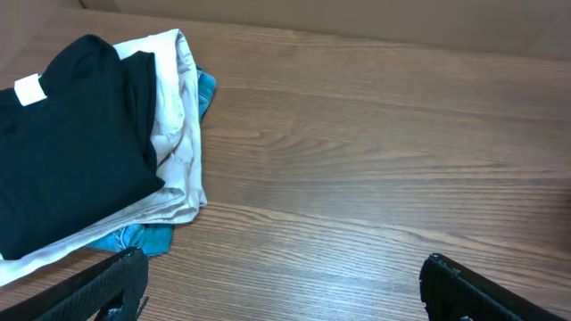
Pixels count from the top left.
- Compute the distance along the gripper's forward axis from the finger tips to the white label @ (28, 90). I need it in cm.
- 26.5 centimeters
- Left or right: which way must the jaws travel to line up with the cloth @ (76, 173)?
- left
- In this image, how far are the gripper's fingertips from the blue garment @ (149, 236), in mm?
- 293 millimeters
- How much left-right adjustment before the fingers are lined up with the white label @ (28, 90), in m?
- left: 0.300 meters
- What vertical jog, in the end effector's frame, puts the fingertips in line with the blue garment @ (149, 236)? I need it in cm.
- down: 15.5 centimeters
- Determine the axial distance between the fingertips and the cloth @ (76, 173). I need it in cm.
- 16.8 centimeters
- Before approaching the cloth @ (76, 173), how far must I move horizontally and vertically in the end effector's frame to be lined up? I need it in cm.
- left: 19.9 centimeters / down: 5.8 centimeters
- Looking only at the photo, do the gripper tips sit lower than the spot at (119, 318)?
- no
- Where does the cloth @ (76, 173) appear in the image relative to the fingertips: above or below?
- above
